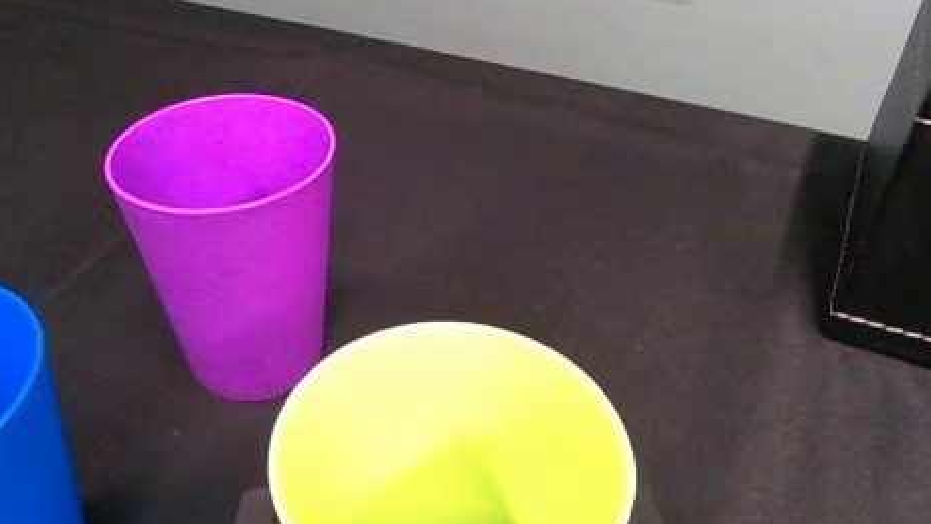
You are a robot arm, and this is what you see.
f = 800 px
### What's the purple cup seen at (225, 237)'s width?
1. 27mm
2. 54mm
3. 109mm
2.

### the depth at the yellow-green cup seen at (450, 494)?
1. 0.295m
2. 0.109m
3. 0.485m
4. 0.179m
4.

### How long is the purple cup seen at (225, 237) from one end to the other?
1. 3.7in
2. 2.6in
1.

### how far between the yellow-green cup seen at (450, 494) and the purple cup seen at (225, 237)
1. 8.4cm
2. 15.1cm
1.

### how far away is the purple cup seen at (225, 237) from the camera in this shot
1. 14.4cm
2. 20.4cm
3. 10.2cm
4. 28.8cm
2.

